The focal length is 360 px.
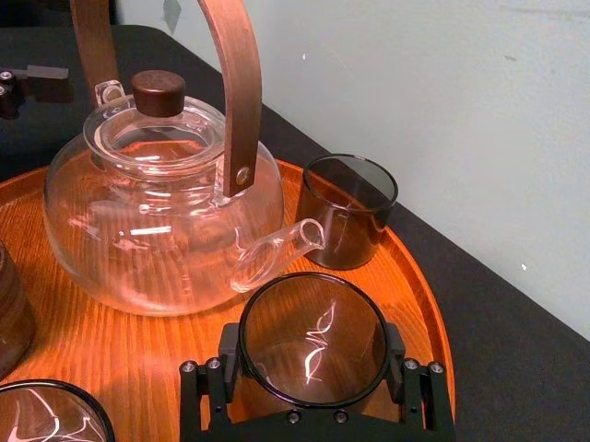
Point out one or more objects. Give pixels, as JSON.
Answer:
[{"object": "glass", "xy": [313, 336]}]

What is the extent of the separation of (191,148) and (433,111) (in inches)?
8.40

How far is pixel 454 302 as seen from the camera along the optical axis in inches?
10.52

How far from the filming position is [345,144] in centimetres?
39.9

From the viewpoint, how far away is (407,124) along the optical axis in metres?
0.329

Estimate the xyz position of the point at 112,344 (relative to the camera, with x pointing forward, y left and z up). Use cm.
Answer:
(20.1, 10.3, -6.6)

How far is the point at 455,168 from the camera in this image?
1.003 feet

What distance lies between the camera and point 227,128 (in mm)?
163

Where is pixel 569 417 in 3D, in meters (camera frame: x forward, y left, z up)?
(0.213, -0.161, -0.113)

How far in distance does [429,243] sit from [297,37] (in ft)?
0.893

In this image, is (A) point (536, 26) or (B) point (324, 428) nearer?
(B) point (324, 428)

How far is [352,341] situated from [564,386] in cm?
15.2

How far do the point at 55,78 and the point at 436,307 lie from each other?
265 mm

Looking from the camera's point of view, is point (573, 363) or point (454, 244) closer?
point (573, 363)

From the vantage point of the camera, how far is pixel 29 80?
190 millimetres

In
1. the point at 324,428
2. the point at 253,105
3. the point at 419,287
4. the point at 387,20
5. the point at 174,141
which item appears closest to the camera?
the point at 324,428

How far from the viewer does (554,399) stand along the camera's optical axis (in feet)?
0.722

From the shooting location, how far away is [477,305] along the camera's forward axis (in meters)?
0.269
